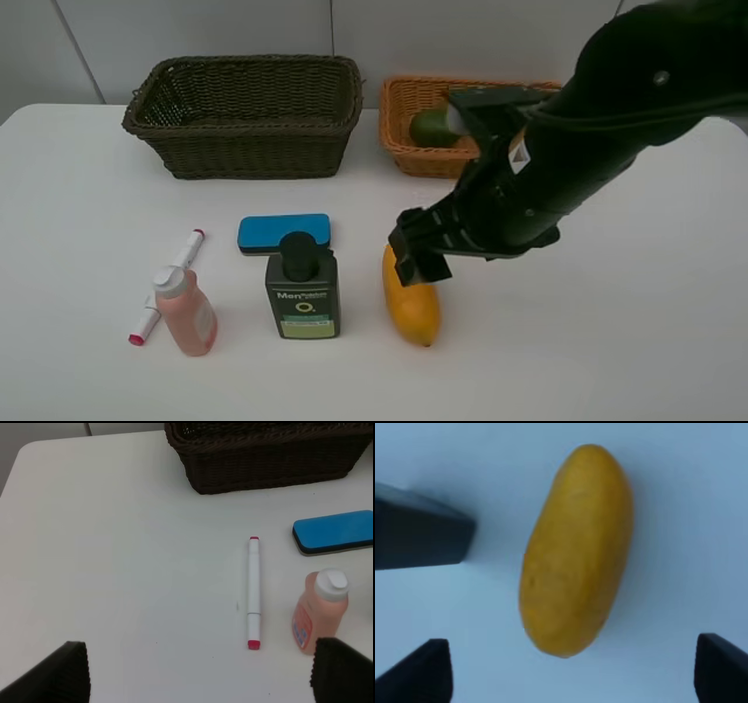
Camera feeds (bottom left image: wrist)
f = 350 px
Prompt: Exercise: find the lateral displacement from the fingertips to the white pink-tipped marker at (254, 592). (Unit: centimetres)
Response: Something like 7.3 cm right.

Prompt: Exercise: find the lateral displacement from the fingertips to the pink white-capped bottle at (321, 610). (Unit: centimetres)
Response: Something like 11.1 cm right.

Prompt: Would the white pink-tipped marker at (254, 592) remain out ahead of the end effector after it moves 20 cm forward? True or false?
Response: True.

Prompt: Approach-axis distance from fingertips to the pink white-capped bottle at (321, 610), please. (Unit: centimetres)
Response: About 16.3 cm, forward only.

